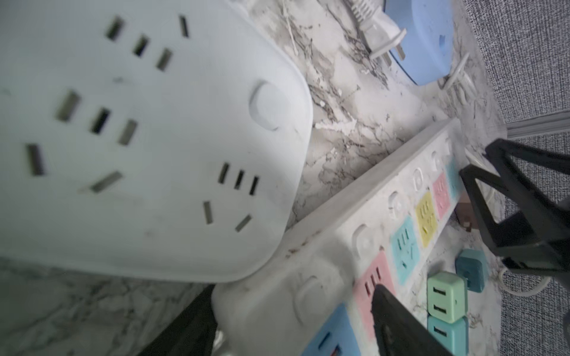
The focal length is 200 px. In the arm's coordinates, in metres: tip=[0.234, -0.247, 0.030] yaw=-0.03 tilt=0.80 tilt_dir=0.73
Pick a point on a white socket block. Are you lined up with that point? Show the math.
White socket block: at (139, 138)
Spot straight below the gripper: (291, 293)
Error right in the picture ≈ -0.060 m
Error up in the picture ≈ 0.060 m
Picture right, in the arm's axes = (cos(yaw), sin(yaw)) = (cos(-0.03), sin(-0.03)) = (1.000, -0.030)
Picture up, in the arm's axes = (-sin(yaw), cos(yaw)) = (0.030, 1.000)
Move = error right · picture right + error up · picture up = -0.060 · (1.000, -0.030) + 0.060 · (0.030, 1.000) = (-0.058, 0.062) m
Goal = tip + move = (0.234, -0.247) + (-0.058, 0.062) = (0.176, -0.185) m
Length of the move = √((-0.058)² + 0.062²) = 0.085 m
Lined up (within 0.02 m)? 0.085 ≥ 0.02, so no
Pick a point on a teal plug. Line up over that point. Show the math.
Teal plug: at (446, 296)
Spot straight below the gripper: (291, 293)
Error right in the picture ≈ 0.209 m
Error up in the picture ≈ -0.062 m
Picture right, in the arm's axes = (cos(yaw), sin(yaw)) = (cos(-0.03), sin(-0.03)) = (1.000, -0.030)
Picture up, in the arm's axes = (-sin(yaw), cos(yaw)) = (0.030, 1.000)
Move = error right · picture right + error up · picture up = 0.209 · (1.000, -0.030) + (-0.062) · (0.030, 1.000) = (0.207, -0.068) m
Goal = tip + move = (0.234, -0.247) + (0.207, -0.068) = (0.441, -0.315) m
Length of the move = √(0.207² + (-0.068)²) = 0.218 m
Lined up to begin with (within 0.02 m)? 0.218 ≥ 0.02, so no
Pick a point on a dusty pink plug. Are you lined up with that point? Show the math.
Dusty pink plug: at (464, 216)
Spot straight below the gripper: (291, 293)
Error right in the picture ≈ 0.314 m
Error up in the picture ≈ 0.012 m
Picture right, in the arm's axes = (cos(yaw), sin(yaw)) = (cos(-0.03), sin(-0.03)) = (1.000, -0.030)
Picture up, in the arm's axes = (-sin(yaw), cos(yaw)) = (0.030, 1.000)
Move = error right · picture right + error up · picture up = 0.314 · (1.000, -0.030) + 0.012 · (0.030, 1.000) = (0.314, 0.003) m
Goal = tip + move = (0.234, -0.247) + (0.314, 0.003) = (0.548, -0.244) m
Length of the move = √(0.314² + 0.003²) = 0.314 m
Lined up (within 0.02 m)? 0.314 ≥ 0.02, so no
